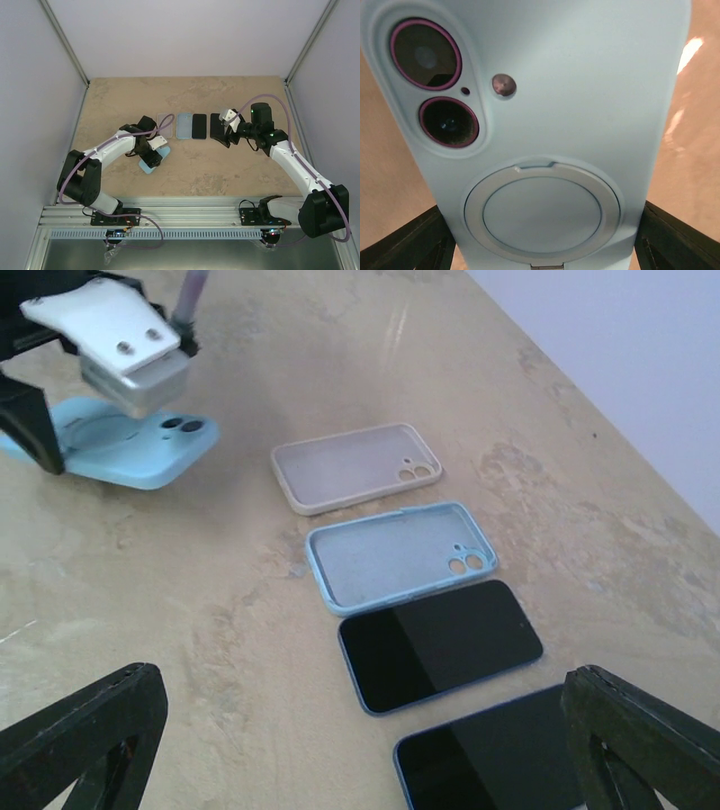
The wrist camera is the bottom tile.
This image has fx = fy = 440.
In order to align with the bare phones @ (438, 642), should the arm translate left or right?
right
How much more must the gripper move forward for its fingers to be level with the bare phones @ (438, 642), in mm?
182 mm
